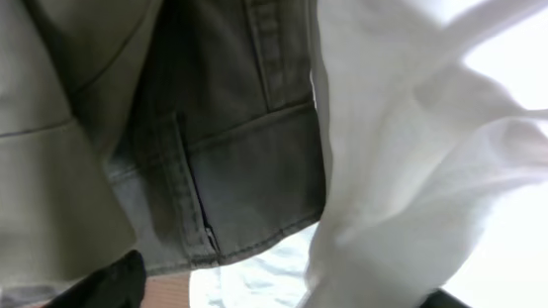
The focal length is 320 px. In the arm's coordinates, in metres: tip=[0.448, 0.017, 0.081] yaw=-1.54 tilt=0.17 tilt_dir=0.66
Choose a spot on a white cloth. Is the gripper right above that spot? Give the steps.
White cloth: pixel (445, 138)
Going straight down, the gripper lands at: (250, 261)
Offset right in the image ≈ 0.083 m
Offset up in the image ≈ 0.021 m
Image right, in the arm's axes = (cos(yaw), sin(yaw)) = (cos(-1.54), sin(-1.54)) = (0.031, -1.000)
Image up, in the arm's axes = (-sin(yaw), cos(yaw)) = (1.000, 0.031)
Move = offset right × image right + offset up × image up = 0.083 × (0.031, -1.000) + 0.021 × (1.000, 0.031) = (0.024, -0.082) m
Target = tip + move = (0.448, 0.017) + (0.024, -0.082) = (0.472, -0.065) m
Distance to move = √(0.024² + (-0.082)²) = 0.085 m
Lined up (within 0.02 m)? 0.085 ≥ 0.02, so no
